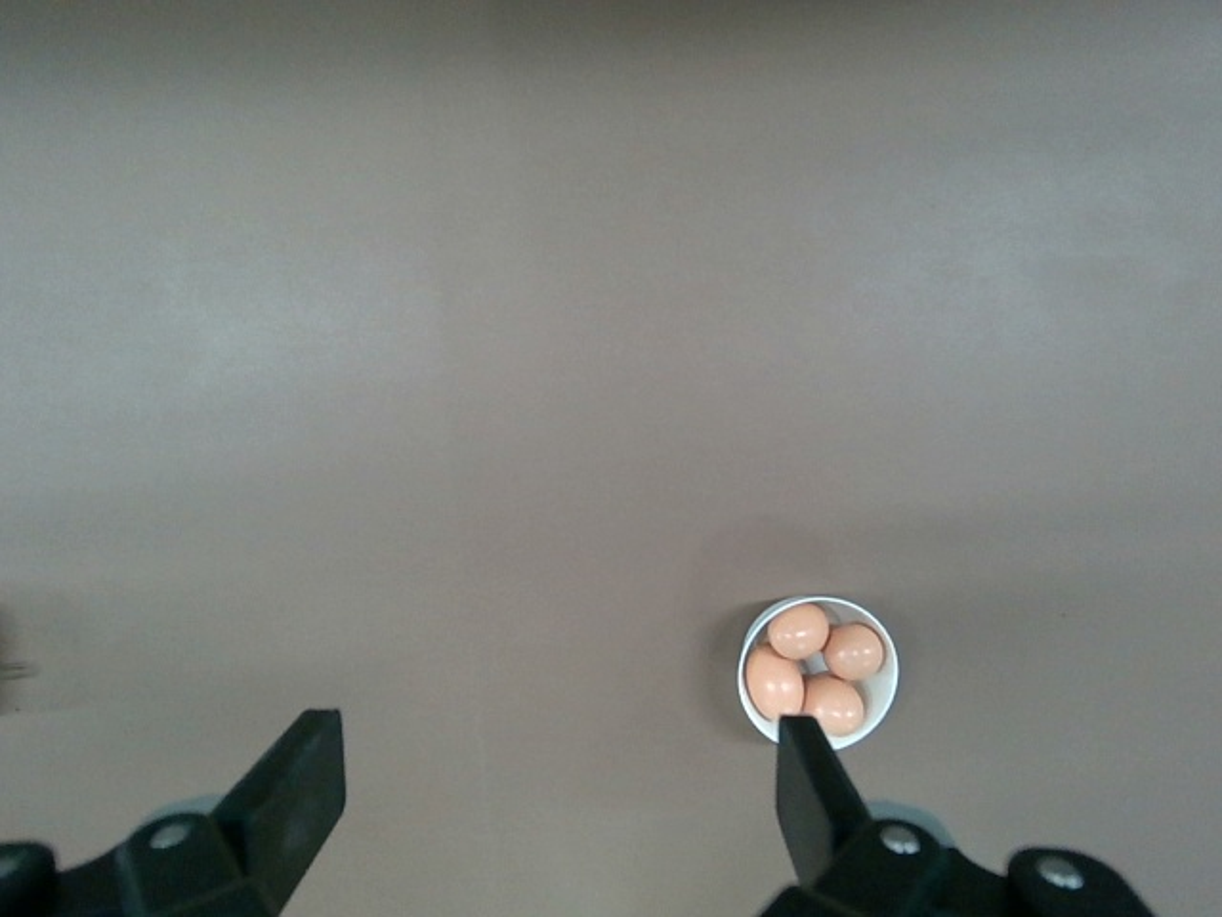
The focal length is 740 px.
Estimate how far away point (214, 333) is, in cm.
55.6
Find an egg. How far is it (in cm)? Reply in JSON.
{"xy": [799, 629], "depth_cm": 53.5}
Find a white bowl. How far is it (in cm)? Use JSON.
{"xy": [875, 688], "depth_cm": 54.6}
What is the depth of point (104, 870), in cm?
10.3
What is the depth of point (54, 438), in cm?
56.3
